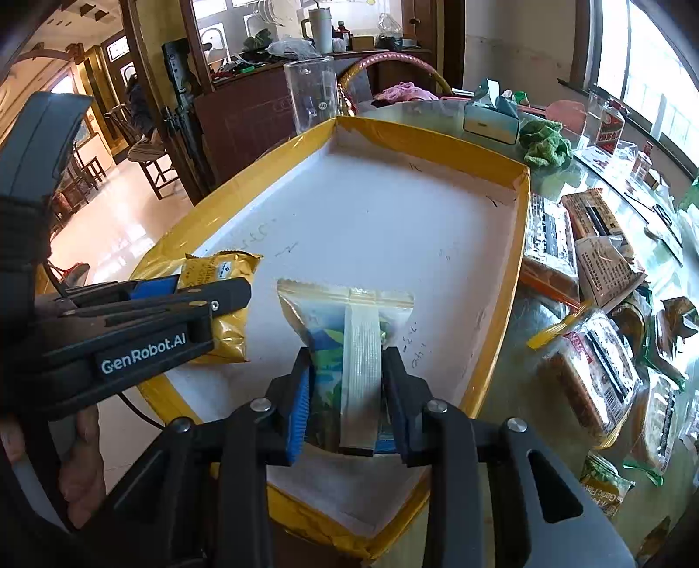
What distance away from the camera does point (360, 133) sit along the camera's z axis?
27.8 cm

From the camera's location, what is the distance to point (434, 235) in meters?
0.200

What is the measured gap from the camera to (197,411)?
0.131 metres

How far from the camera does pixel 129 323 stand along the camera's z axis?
60mm

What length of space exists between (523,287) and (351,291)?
0.471 ft

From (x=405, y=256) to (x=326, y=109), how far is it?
12.29 inches

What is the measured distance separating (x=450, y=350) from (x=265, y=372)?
0.354 feet

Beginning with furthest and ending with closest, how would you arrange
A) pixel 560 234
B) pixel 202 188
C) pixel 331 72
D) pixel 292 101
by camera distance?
pixel 202 188, pixel 292 101, pixel 331 72, pixel 560 234

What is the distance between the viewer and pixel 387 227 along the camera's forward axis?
0.208 metres

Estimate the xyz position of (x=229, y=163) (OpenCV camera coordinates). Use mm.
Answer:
(-521, -553, 1016)

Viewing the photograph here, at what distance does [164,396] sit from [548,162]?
1.574 feet

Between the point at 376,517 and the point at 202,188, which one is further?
the point at 202,188

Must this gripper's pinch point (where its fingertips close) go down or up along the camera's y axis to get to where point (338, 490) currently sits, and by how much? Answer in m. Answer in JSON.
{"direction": "down", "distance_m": 0.061}

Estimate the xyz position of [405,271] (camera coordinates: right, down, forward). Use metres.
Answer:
(0.040, -0.011, 0.182)

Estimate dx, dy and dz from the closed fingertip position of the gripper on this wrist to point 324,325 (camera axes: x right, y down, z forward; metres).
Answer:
(-0.010, -0.021, -0.018)

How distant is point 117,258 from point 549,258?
7.579ft

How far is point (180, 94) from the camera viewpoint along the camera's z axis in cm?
72.5

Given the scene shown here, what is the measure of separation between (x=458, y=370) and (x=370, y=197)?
0.540 feet

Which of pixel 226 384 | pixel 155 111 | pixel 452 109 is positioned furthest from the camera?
pixel 155 111

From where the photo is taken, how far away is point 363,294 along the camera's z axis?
121 mm

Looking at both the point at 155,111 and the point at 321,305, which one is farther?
the point at 155,111

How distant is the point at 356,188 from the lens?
242 mm

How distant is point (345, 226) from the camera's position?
0.698 feet

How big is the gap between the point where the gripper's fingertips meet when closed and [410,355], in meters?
0.039

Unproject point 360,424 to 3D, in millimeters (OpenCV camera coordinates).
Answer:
(5, 51, 92)

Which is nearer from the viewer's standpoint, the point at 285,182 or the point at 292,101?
the point at 285,182

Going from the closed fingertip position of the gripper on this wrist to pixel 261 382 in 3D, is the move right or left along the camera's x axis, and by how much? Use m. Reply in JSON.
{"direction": "left", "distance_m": 0.050}
